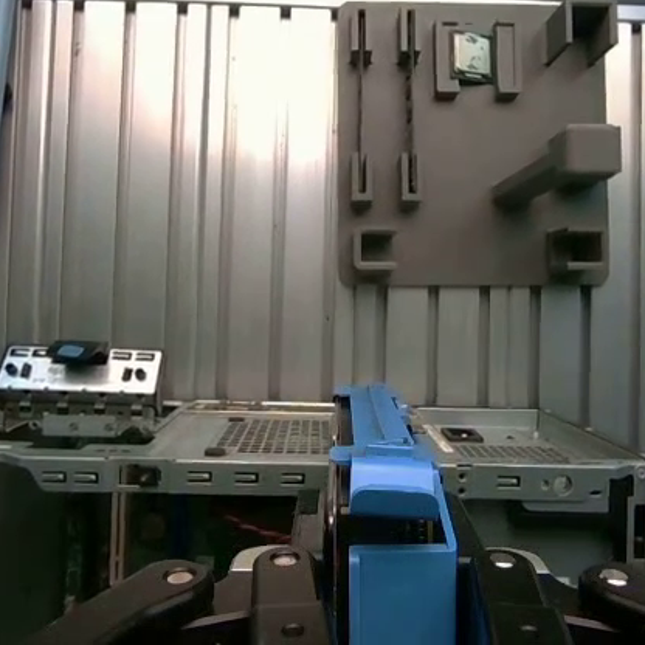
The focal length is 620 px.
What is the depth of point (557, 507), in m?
0.296
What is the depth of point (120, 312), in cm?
46.0
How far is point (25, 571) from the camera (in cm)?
34.8
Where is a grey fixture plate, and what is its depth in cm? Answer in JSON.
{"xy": [431, 227], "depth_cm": 46.3}
